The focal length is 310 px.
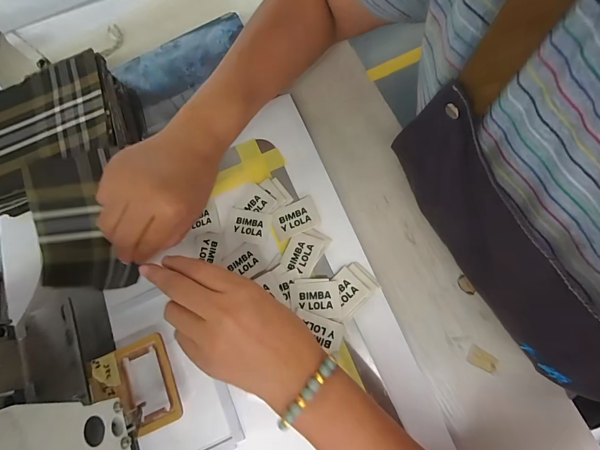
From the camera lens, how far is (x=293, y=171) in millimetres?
340

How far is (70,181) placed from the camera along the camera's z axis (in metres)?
0.327

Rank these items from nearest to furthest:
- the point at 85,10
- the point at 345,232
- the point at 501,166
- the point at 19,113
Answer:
the point at 501,166, the point at 345,232, the point at 19,113, the point at 85,10

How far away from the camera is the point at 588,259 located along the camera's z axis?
0.598 ft

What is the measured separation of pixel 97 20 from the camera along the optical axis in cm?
45.1

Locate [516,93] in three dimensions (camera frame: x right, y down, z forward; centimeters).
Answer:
(13.3, -8.1, 18.8)

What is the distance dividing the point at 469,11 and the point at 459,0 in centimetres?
1.1

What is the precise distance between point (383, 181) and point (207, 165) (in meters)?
0.191

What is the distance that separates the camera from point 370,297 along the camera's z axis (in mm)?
296

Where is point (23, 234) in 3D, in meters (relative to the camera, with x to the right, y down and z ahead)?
(-0.333, 0.011, 0.365)

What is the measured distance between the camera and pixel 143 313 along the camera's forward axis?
32.6 cm

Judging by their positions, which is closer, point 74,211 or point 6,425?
point 6,425

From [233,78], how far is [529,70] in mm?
238

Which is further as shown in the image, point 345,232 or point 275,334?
point 345,232

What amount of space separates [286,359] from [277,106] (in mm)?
277

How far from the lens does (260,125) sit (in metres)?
0.358

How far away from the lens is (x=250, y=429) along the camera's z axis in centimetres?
28.9

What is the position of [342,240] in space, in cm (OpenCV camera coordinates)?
(4.4, 1.6, 31.3)

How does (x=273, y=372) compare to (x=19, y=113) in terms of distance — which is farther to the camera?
(x=19, y=113)

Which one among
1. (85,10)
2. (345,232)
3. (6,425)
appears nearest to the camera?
(6,425)

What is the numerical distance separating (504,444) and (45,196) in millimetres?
520

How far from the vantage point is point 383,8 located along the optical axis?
0.911ft

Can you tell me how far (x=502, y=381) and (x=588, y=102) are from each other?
249 mm
